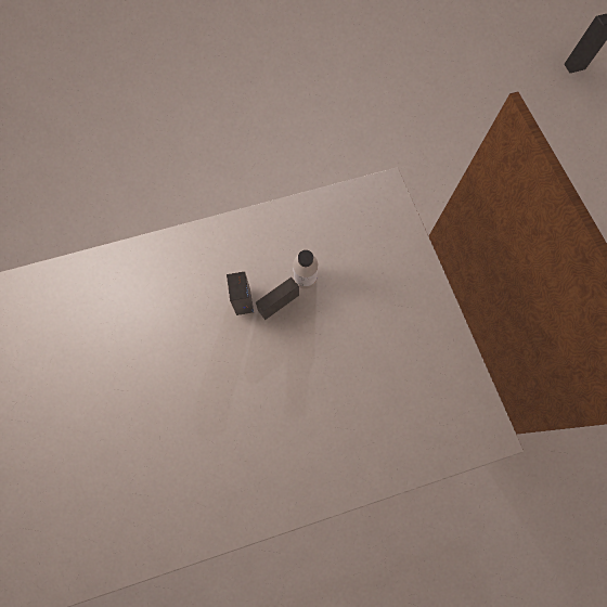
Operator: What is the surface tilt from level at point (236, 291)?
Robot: About 0 deg
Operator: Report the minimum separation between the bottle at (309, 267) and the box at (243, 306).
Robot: About 9.4 cm
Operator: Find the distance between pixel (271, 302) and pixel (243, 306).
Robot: About 5.6 cm
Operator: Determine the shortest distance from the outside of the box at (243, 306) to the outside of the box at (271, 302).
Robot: About 0.9 cm
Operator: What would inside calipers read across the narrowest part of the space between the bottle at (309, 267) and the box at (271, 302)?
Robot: About 1.0 cm
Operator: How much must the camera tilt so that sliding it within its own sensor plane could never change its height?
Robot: About 19 deg
